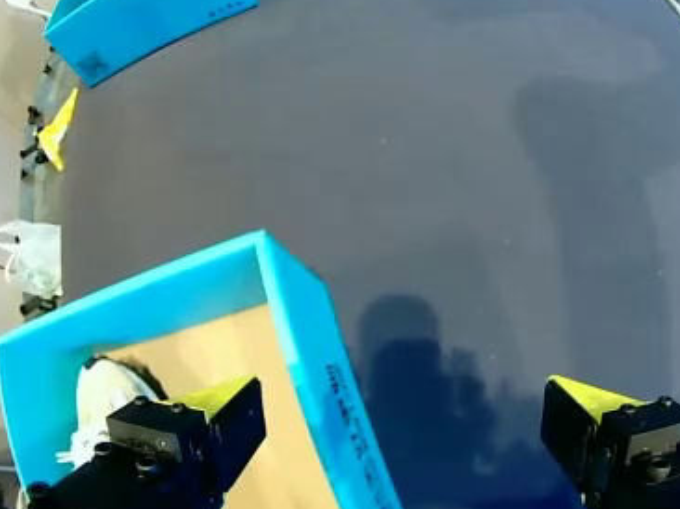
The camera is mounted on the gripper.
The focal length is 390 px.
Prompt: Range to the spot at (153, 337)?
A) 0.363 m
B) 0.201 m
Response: A

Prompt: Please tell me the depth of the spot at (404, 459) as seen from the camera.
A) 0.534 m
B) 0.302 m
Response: B

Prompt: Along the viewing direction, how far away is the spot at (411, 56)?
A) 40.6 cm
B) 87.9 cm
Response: A

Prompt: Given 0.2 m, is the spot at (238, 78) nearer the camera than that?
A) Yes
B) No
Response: B

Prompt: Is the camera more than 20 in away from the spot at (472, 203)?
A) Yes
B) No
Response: B

